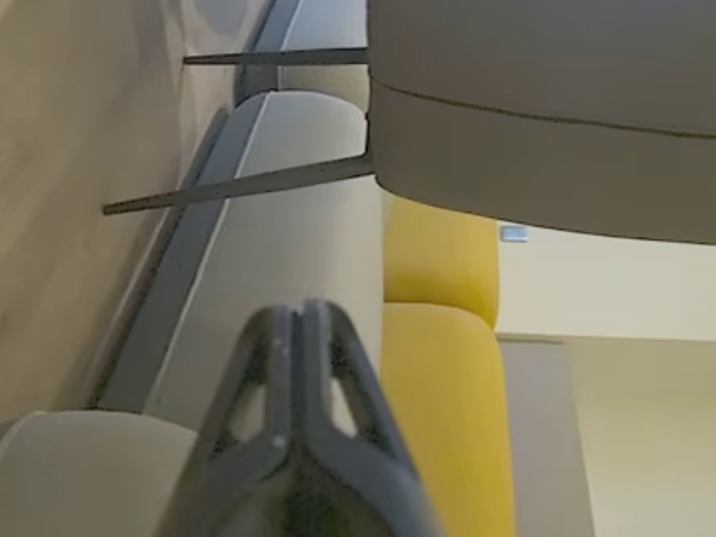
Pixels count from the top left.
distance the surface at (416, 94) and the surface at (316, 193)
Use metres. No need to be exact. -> about 0.5 m
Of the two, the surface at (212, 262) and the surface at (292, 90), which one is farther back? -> the surface at (292, 90)
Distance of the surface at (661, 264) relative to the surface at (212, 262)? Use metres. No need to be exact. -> about 2.0 m
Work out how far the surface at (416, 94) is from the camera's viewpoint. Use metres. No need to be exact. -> about 1.0 m
